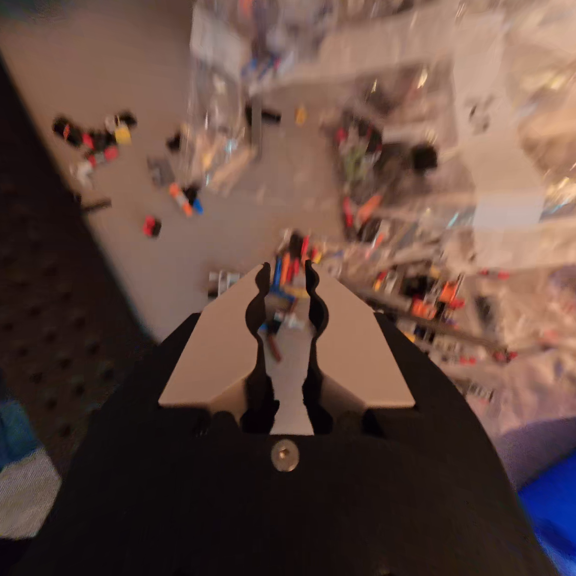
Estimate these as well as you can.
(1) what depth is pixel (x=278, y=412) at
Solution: ~0.201 m
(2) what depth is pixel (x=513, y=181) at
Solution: ~0.170 m
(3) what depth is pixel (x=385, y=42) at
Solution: ~0.189 m
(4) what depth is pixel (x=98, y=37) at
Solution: ~0.208 m
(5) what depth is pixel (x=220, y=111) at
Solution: ~0.210 m
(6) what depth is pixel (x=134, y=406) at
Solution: ~0.062 m
